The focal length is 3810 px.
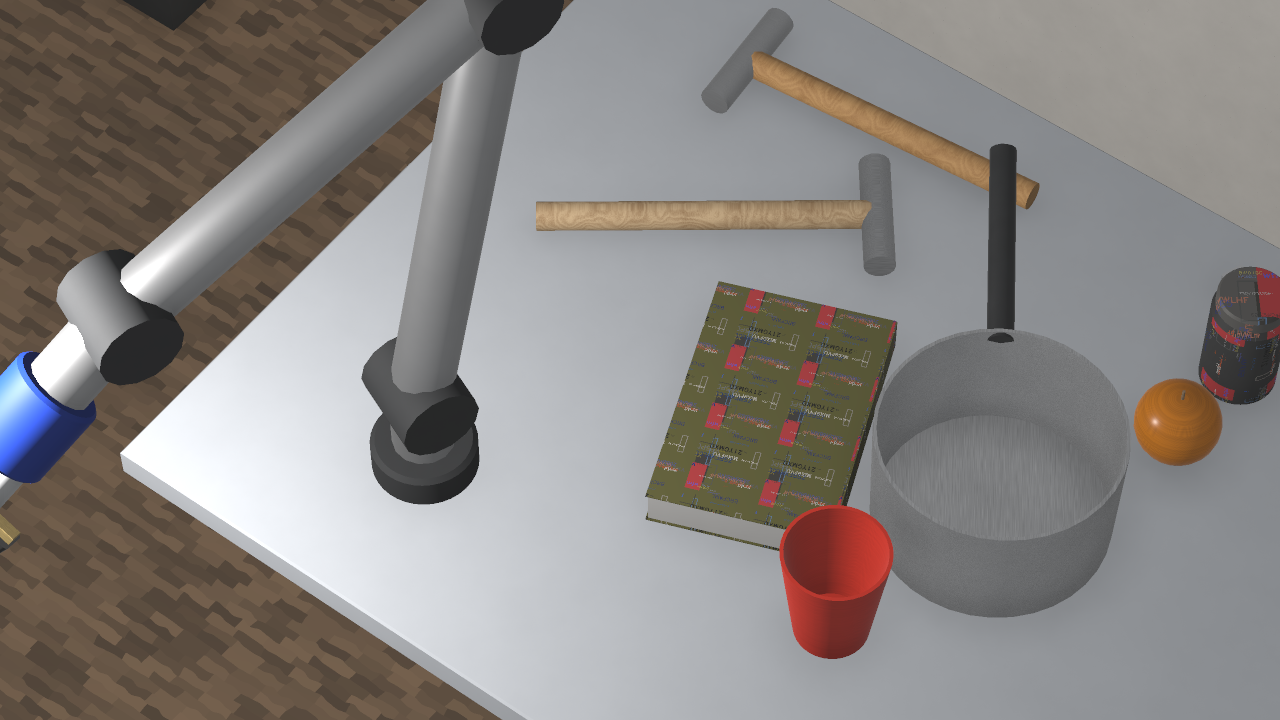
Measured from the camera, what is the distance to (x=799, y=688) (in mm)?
2951

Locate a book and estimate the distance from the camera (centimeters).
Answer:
[769,415], 306.1 centimeters

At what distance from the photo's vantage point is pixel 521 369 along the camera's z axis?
3130mm

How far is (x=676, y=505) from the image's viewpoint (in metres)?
3.018

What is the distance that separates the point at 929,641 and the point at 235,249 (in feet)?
2.152

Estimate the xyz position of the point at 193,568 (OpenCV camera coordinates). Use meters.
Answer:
(-0.467, 0.218, 3.993)

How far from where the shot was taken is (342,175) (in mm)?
4300

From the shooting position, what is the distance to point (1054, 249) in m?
3.201

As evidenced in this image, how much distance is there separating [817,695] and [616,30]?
0.695 meters

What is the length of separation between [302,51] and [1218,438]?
5.445ft

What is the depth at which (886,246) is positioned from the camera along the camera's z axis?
317.1 cm

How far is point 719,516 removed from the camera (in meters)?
3.013

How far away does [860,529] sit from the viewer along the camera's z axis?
293.2 cm

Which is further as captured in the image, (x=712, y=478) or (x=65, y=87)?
(x=65, y=87)

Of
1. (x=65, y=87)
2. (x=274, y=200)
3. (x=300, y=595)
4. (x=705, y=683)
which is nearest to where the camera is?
(x=274, y=200)

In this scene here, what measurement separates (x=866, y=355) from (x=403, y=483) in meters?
0.391

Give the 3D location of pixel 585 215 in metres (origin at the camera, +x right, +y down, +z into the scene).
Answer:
(-0.046, -0.121, 3.194)

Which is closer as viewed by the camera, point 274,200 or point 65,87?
point 274,200
